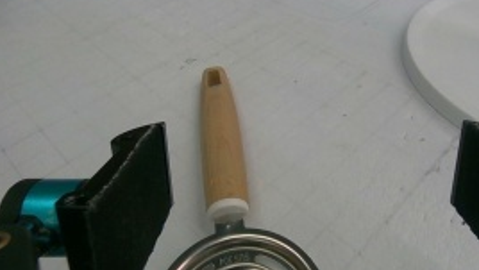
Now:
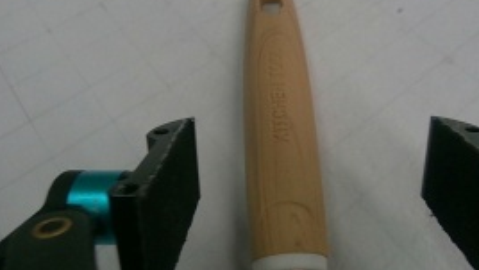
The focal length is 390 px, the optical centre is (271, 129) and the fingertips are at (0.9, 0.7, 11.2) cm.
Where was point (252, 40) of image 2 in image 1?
[203, 103]
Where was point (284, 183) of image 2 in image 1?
[222, 168]
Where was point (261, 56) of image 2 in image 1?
[209, 110]
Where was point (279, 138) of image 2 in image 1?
[219, 148]
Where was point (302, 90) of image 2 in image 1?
[233, 125]
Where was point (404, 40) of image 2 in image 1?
[298, 97]
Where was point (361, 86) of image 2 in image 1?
[272, 124]
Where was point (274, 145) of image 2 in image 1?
[217, 151]
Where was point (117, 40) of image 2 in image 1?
[120, 113]
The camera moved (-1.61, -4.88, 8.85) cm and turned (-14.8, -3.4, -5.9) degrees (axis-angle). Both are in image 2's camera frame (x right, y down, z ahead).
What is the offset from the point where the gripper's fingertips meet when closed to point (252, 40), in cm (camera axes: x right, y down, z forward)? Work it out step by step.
Match in image 1: (203, 103)
Lens distortion: small
Without the rotation = (203, 103) rotated by (14.8, 3.4, 5.9) degrees = (232, -8)
Shift in y = -8 - 40 = -48 px
Pixels from centre = -8 - 129 = -137 px
Depth = (focal length * move down - pixels from centre * move ahead) / shift = (390 * (-4.88) - (-137) * 8.85) / (-48) = (-1903.2 - (-1212.45)) / (-48) = -690.75 / (-48) = 14.4 cm
Right of the camera = (x - centre x) * depth / focal length = (252 - 271) * 14.4 / 390 = -0.7 cm
Down from the camera = (y - centre y) * depth / focal length = (40 - 129) * 14.4 / 390 = -3.3 cm
From the fingertips = (right, down, depth) - fingertips = (-0.7, -3.3, 14.4) - (0.9, 0.7, 11.2) = (-1.6, -4.0, 3.2) cm
If I closed now, would that point be between the fingertips? no
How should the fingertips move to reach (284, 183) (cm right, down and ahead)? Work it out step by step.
Match in image 1: (222, 168)
Lens distortion: small
Without the rotation = (222, 168) rotated by (14.8, 3.4, 5.9) degrees = (247, 63)
Shift in y = 63 - 183 = -120 px
Pixels from centre = 63 - 129 = -66 px
Depth = (focal length * move down - pixels from centre * move ahead) / shift = (390 * (-4.88) - (-66) * 8.85) / (-120) = (-1903.2 - (-584.1)) / (-120) = -1319.1 / (-120) = 11.0 cm
Right of the camera = (x - centre x) * depth / focal length = (284 - 271) * 11.0 / 390 = 0.4 cm
Down from the camera = (y - centre y) * depth / focal length = (183 - 129) * 11.0 / 390 = 1.5 cm
From the fingertips = (right, down, depth) - fingertips = (0.4, 1.5, 11.0) - (0.9, 0.7, 11.2) = (-0.5, 0.8, -0.2) cm
If I closed now, would that point be between the fingertips? yes
